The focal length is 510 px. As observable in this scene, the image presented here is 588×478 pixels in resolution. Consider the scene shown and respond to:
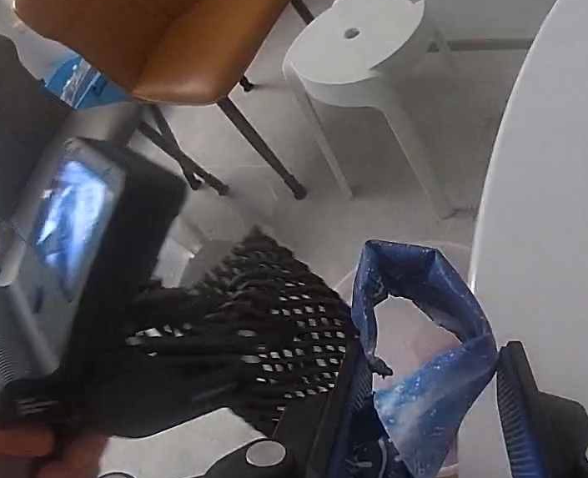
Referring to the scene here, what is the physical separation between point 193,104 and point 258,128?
20.65 inches

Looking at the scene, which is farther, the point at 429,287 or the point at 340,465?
the point at 429,287

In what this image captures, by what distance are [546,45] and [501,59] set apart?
1.123 m

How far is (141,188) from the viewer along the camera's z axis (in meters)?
0.172

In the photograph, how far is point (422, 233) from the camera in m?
1.176

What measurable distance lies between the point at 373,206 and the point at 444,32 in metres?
0.581

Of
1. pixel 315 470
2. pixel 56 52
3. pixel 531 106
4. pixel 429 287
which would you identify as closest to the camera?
pixel 315 470

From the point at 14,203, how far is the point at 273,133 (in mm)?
854

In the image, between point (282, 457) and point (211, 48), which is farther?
point (211, 48)

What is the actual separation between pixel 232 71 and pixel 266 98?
631 mm

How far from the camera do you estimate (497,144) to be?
1.003 ft

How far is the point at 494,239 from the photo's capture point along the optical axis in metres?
0.277

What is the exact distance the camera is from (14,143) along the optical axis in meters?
1.366

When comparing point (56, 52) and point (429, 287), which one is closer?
point (429, 287)

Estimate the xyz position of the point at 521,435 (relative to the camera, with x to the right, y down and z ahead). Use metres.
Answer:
(0.040, 0.036, 0.082)

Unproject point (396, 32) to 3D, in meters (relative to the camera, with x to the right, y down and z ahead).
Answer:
(0.179, -0.391, 0.904)

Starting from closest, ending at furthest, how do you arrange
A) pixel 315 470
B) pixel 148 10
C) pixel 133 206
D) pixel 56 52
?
pixel 315 470
pixel 133 206
pixel 148 10
pixel 56 52

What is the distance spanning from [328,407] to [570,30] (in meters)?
0.353

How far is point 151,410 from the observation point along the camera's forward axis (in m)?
0.186

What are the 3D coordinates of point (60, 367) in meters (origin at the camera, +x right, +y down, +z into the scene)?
(-0.085, 0.044, 0.166)

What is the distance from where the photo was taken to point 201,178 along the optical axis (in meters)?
1.535

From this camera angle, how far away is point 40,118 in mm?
1413

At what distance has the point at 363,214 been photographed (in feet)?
4.214
